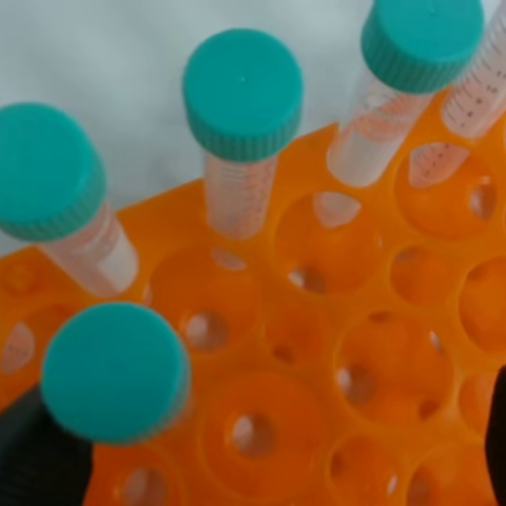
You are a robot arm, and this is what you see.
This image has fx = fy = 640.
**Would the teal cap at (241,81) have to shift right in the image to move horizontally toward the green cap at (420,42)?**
Yes.

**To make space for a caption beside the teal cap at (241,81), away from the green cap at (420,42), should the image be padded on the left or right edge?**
Left.

